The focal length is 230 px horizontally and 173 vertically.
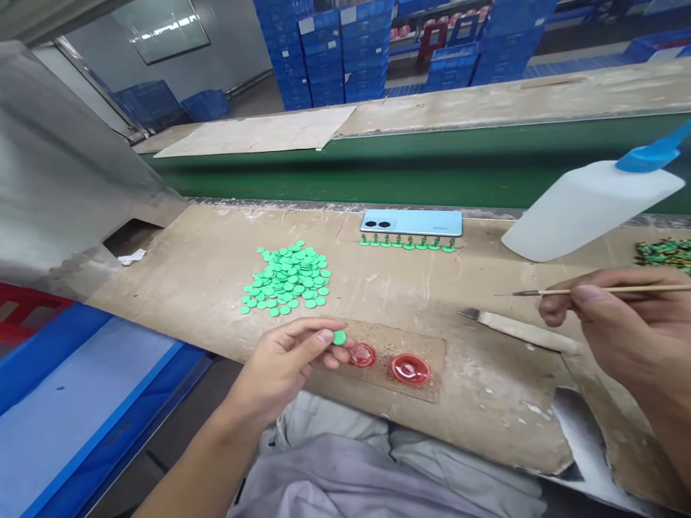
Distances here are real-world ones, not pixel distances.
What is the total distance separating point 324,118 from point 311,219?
710mm

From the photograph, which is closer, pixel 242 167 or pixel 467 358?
pixel 467 358

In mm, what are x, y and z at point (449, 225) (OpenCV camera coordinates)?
(171, -75, 430)

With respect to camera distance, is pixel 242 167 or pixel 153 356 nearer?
pixel 153 356

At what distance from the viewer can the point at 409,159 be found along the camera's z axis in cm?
59.8

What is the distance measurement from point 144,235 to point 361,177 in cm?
60.3

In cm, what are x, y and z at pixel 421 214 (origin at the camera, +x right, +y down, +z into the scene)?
(13.5, -10.8, 45.2)

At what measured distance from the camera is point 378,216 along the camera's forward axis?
1.501ft

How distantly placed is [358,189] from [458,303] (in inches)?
14.79

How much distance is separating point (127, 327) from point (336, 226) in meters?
0.72

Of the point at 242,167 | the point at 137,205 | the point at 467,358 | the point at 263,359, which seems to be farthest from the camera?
the point at 242,167

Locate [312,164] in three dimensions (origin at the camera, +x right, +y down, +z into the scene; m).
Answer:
(-0.097, -0.354, 0.637)

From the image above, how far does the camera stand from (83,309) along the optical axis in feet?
1.78

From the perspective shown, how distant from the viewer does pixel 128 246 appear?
501 millimetres

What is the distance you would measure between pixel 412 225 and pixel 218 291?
38.5cm

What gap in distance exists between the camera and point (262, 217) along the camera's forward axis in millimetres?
502

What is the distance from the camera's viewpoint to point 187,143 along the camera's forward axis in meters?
0.91

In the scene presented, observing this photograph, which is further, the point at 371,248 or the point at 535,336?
the point at 371,248

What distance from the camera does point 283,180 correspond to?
601 millimetres

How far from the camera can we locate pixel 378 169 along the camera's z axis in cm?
59.0

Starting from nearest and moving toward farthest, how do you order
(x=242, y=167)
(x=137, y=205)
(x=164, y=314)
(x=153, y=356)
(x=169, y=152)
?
(x=164, y=314)
(x=137, y=205)
(x=153, y=356)
(x=242, y=167)
(x=169, y=152)

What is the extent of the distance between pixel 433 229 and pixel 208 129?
4.141ft

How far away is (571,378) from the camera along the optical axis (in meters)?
0.28
